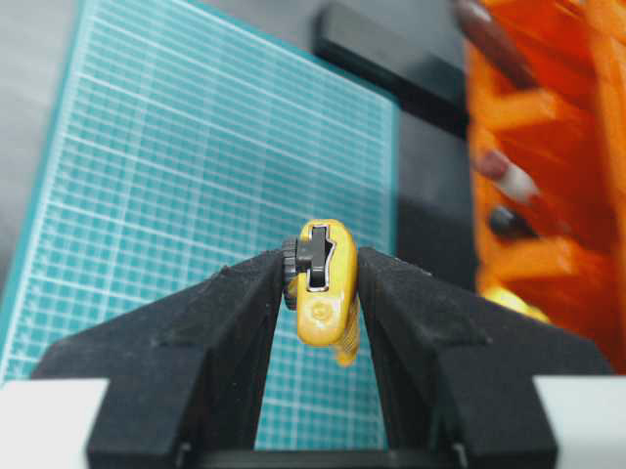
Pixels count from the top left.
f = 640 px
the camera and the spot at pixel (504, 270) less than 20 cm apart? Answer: nope
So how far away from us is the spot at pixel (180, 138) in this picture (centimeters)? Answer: 47.7 cm
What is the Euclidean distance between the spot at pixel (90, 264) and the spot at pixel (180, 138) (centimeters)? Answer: 12.2 cm
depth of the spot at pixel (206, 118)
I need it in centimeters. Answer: 49.5 cm
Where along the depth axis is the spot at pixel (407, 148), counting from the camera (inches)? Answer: 24.3 in
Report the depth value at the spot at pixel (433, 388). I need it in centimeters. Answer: 9.0 cm
